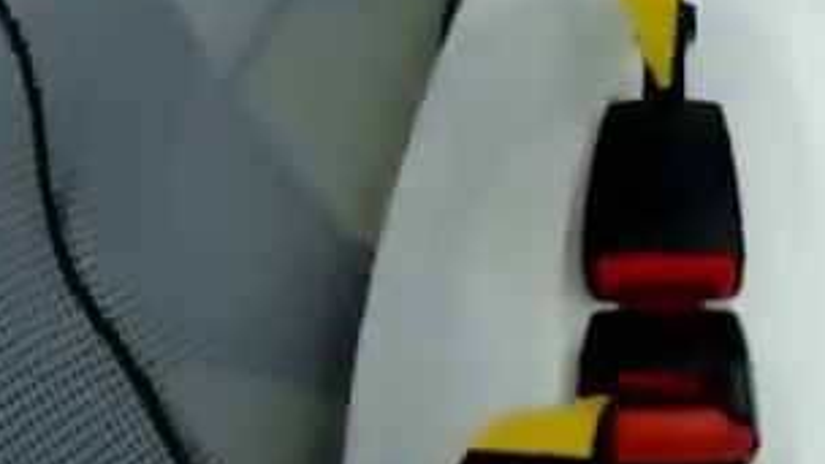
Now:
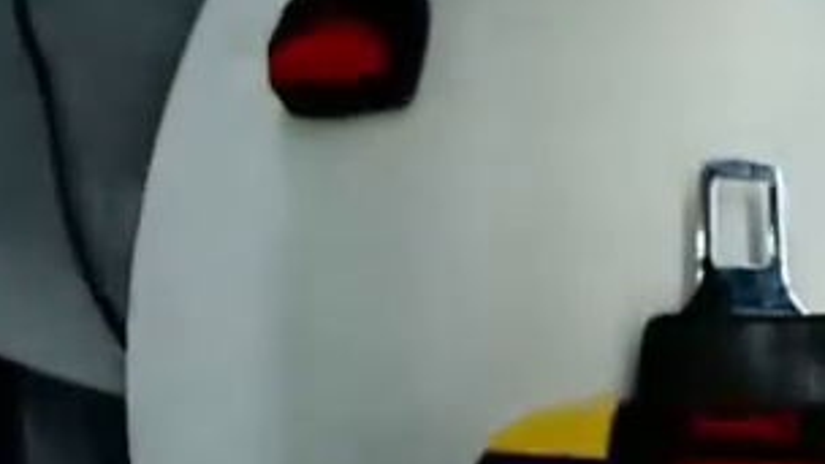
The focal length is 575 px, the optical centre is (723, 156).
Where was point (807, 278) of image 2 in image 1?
out of view
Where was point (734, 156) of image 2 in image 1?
out of view
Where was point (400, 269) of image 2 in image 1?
out of view
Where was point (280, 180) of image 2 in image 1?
out of view
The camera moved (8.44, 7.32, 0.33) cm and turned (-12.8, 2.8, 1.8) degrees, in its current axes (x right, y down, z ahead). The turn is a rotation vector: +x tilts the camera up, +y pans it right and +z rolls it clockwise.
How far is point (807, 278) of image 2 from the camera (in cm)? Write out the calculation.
Match in image 1: out of view, so can't triangulate
Depth by eye ≈ 15.4 cm
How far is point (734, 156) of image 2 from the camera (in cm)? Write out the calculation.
Match in image 1: out of view, so can't triangulate
Depth by eye ≈ 16.7 cm
